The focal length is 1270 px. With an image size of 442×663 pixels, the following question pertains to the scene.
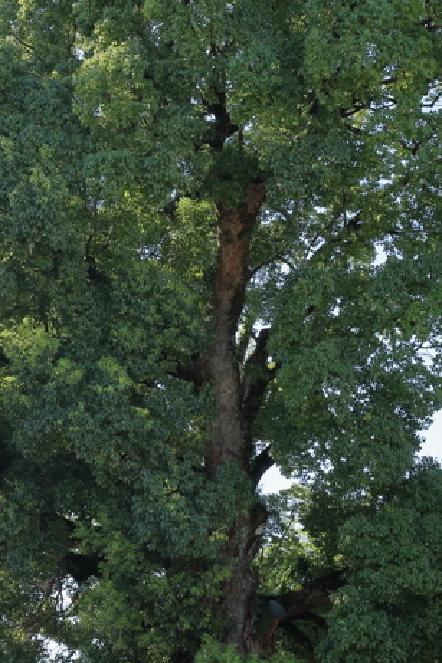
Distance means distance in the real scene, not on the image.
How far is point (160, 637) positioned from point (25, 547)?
293 cm

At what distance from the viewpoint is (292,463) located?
2289 cm

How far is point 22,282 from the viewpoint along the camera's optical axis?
22069mm

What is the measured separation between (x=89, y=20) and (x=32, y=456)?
25.8ft

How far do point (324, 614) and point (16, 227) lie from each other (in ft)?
29.5

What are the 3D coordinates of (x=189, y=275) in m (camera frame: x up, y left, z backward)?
(1.11, 0.63, -25.39)

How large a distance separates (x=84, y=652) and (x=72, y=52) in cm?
1120

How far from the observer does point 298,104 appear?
75.2 feet

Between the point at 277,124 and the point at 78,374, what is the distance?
19.5 feet

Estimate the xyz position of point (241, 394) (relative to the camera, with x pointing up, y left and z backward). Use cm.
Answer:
(-124, -39, -2489)

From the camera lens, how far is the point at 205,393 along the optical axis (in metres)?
23.1

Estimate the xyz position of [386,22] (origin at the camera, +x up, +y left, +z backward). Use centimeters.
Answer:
(518, -278, -2162)

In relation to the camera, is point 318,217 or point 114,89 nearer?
point 114,89

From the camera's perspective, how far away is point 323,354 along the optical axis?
21.2 meters

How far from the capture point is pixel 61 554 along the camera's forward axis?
23.7 m

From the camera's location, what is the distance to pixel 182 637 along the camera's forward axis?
22475 mm

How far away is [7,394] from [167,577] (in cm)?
427

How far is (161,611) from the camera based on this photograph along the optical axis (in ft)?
72.4

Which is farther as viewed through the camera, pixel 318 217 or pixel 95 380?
pixel 318 217

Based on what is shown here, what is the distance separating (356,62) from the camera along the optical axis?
70.2ft
